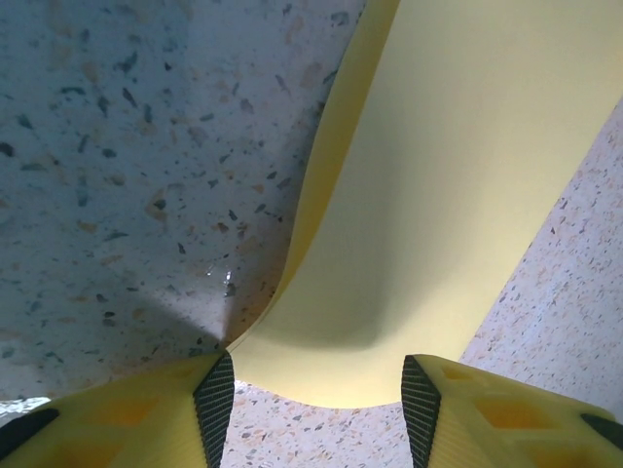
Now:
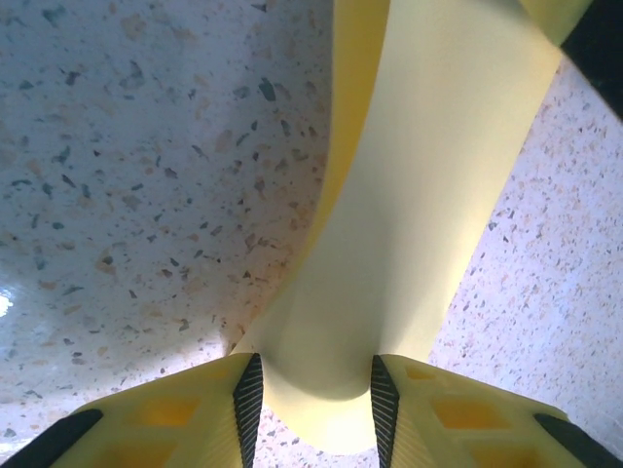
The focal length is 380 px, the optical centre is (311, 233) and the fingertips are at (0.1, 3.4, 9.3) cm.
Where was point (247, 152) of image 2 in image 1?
[333, 93]
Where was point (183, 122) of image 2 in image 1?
[271, 44]
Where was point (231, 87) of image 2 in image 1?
[330, 9]
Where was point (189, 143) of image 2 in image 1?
[273, 72]
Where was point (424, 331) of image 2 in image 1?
[460, 325]
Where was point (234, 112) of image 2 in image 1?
[327, 41]
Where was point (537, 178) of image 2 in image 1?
[595, 169]
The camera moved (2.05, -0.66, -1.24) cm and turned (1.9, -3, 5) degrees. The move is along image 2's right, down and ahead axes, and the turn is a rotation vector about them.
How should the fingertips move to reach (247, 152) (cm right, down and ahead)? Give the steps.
In image 1: (333, 93)
Lens distortion: small
Without the rotation = (333, 93) rotated by (-1.9, 3, -5) degrees = (341, 104)
Shift in x = 341 − 247 = 94 px
Pixels from centre = 341 − 311 = 30 px
Depth = (focal length × move right − pixels from centre × move ahead) / shift = (380 × 2.05 − 30 × (-1.24)) / 94 = (779 − (-37.2)) / 94 = 816.2 / 94 = 8.7 cm
Right of the camera = (x − centre x) × depth / focal length = (247 − 311) × 8.7 / 380 = -1.5 cm
Down from the camera = (y − centre y) × depth / focal length = (152 − 233) × 8.7 / 380 = -1.9 cm
From the fingertips = (right, down, depth) − fingertips = (-1.5, -1.9, 8.7) − (0.1, 3.4, 9.3) = (-1.6, -5.3, -0.6) cm
Would closing now pinch that exact spot? no
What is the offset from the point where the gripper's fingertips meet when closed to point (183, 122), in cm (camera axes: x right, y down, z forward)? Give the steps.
In image 1: (271, 44)
Lens distortion: small
Without the rotation = (271, 44) rotated by (-1.9, 3, -5) degrees = (276, 64)
Shift in x = 276 − 183 = 93 px
Pixels from centre = 276 − 311 = -35 px
Depth = (focal length × move right − pixels from centre × move ahead) / shift = (380 × 2.05 − (-35) × (-1.24)) / 93 = (779 − 43.4) / 93 = 735.6 / 93 = 7.9 cm
Right of the camera = (x − centre x) × depth / focal length = (183 − 311) × 7.9 / 380 = -2.7 cm
Down from the camera = (y − centre y) × depth / focal length = (122 − 233) × 7.9 / 380 = -2.3 cm
From the fingertips = (right, down, depth) − fingertips = (-2.7, -2.3, 7.9) − (0.1, 3.4, 9.3) = (-2.8, -5.7, -1.4) cm
Would closing now pinch that exact spot? no
